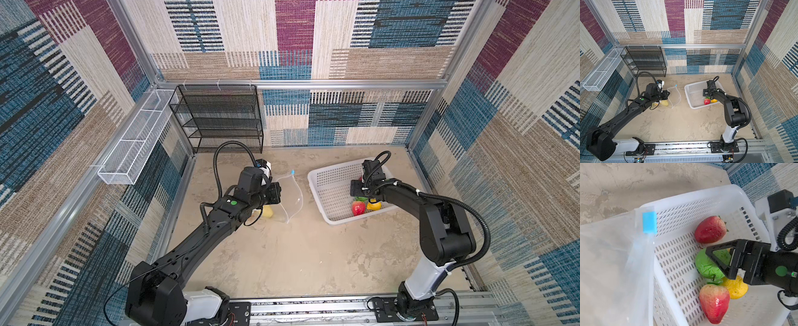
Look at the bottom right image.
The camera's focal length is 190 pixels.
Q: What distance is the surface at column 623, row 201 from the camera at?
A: 15.5 in
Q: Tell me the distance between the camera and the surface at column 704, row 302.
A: 16.4 in
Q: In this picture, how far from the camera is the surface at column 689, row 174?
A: 24.5 in
